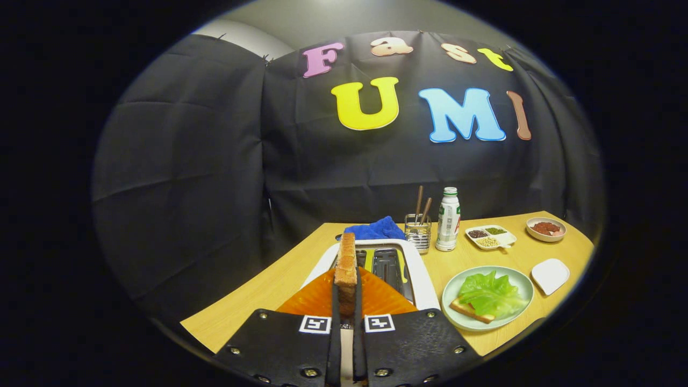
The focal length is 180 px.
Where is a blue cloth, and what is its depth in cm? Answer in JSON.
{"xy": [379, 230], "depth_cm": 49.8}
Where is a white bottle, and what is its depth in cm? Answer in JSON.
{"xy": [448, 220], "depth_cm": 41.8}
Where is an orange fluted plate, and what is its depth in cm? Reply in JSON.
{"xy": [322, 299], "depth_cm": 8.9}
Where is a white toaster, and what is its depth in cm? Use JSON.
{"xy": [422, 282], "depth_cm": 12.9}
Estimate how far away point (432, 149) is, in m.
0.63
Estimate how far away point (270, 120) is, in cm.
79.5
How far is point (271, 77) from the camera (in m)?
0.74
